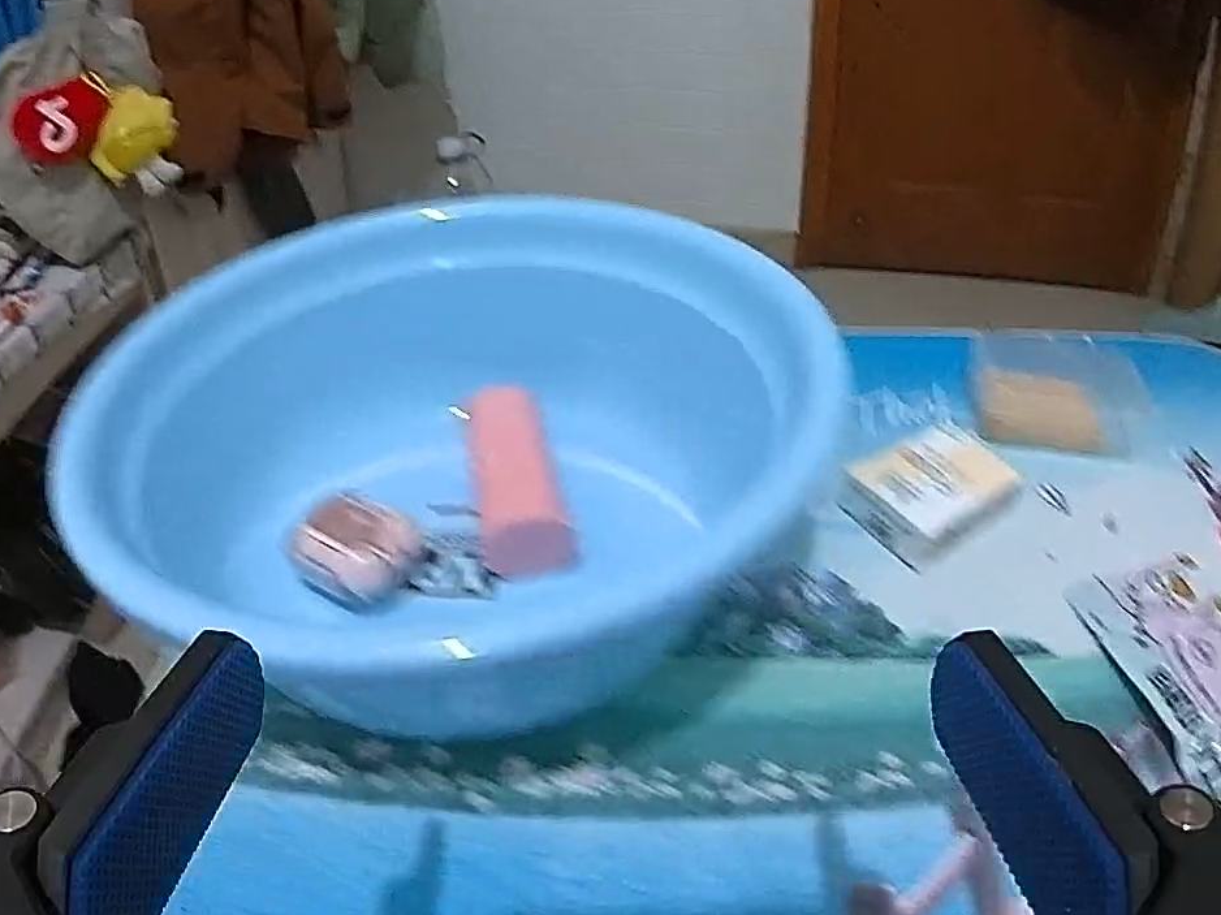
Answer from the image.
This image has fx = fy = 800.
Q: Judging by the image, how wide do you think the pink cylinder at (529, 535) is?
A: 1.2 inches
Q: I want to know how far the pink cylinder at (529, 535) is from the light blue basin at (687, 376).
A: 3.6 inches
